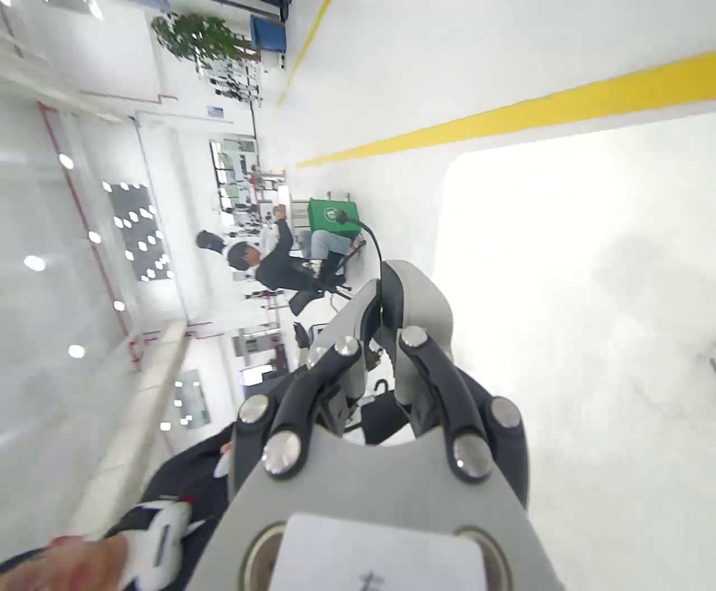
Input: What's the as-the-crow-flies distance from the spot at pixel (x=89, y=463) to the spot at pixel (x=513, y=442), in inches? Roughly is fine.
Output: Around 281 inches.
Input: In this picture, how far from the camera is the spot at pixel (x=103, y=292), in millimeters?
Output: I'd say 5192 millimeters.
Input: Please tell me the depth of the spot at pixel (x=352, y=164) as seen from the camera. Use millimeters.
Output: Somewhere near 2433 millimeters.
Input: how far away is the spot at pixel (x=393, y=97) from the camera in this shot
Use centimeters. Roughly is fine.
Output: It's 171 centimeters away.
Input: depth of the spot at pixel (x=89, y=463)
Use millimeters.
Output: It's 4173 millimeters away.
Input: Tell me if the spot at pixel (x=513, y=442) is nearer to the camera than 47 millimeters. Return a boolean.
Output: false
